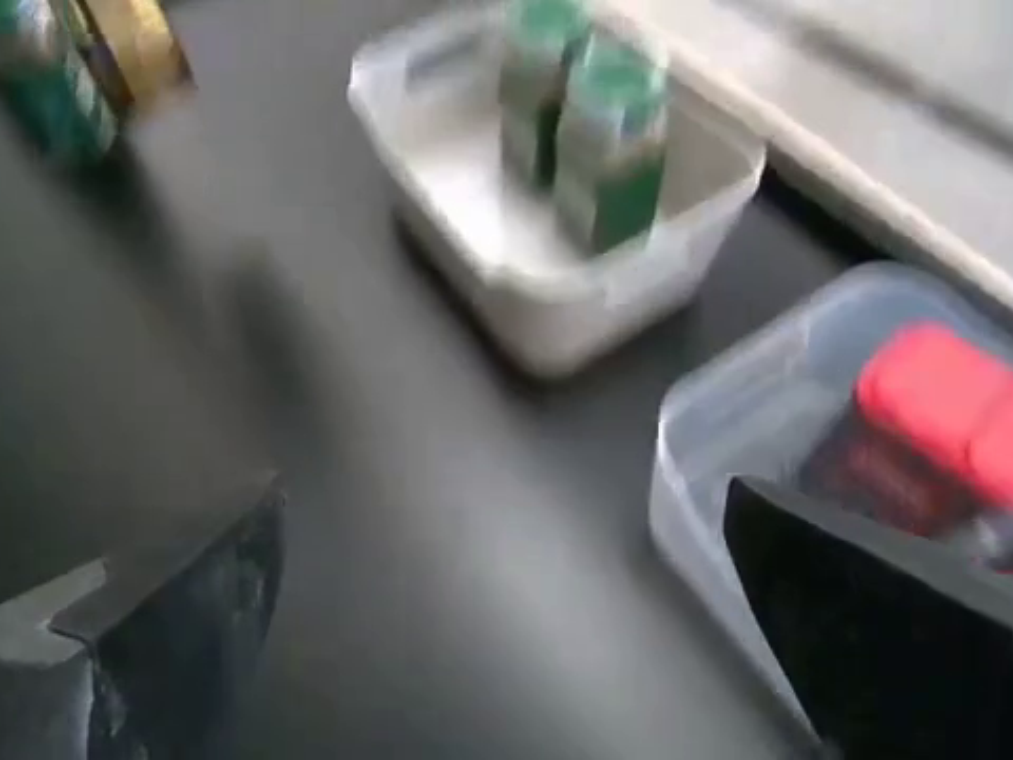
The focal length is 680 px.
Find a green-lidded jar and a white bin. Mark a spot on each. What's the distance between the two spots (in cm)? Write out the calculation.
Green-lidded jar: at (615, 115), depth ≈ 30.7 cm
White bin: at (562, 302), depth ≈ 30.4 cm
Gap across the image ≈ 8.9 cm
Depth gap = 30.7 − 30.4 = 0.3 cm
Total distance = √(gap across the image² + depth gap²) = √(8.9² + 0.3²) = 8.9 cm
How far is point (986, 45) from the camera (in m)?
0.527
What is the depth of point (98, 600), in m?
0.065
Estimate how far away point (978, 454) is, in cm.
23.2
